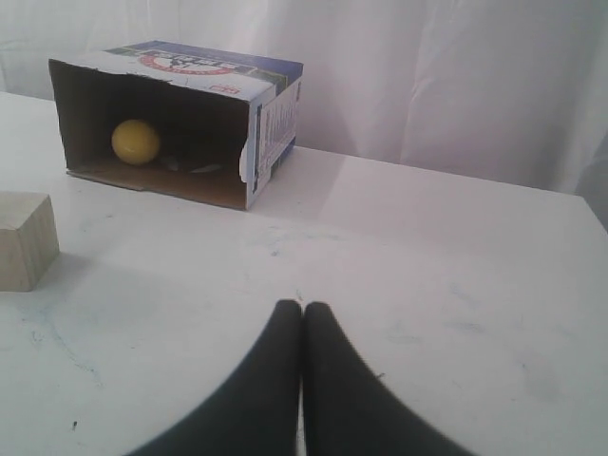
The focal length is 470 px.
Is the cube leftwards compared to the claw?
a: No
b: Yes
b
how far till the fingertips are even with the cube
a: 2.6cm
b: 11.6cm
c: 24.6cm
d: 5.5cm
c
